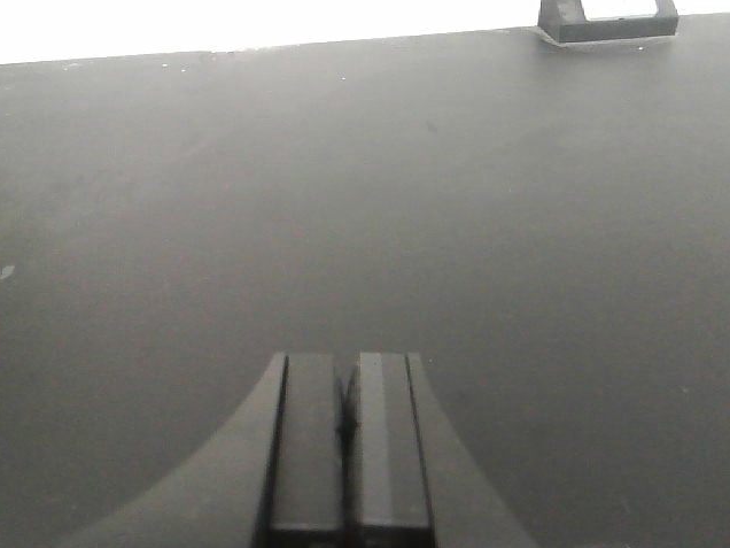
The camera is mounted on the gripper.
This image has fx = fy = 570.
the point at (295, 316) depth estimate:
32.9cm
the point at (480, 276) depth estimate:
35.0cm
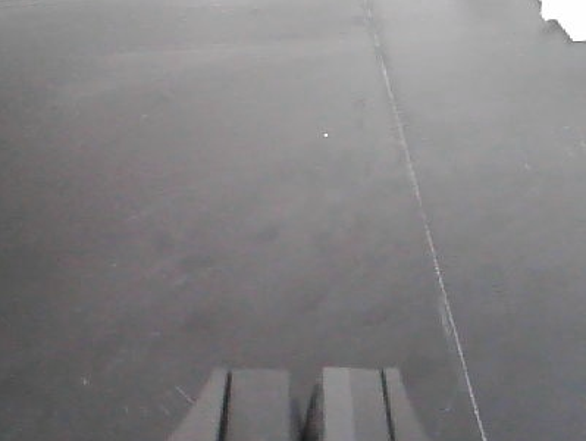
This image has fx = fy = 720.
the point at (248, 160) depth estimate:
47.3cm
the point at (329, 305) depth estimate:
34.9cm
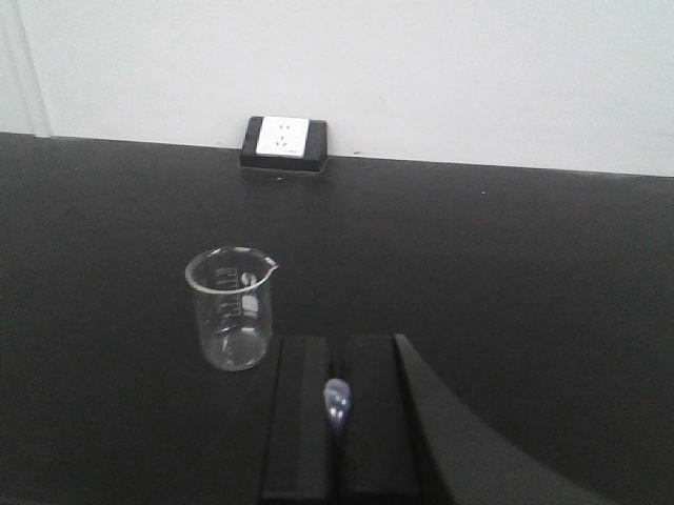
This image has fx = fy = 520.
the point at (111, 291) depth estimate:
57.9cm
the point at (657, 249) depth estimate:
69.4cm
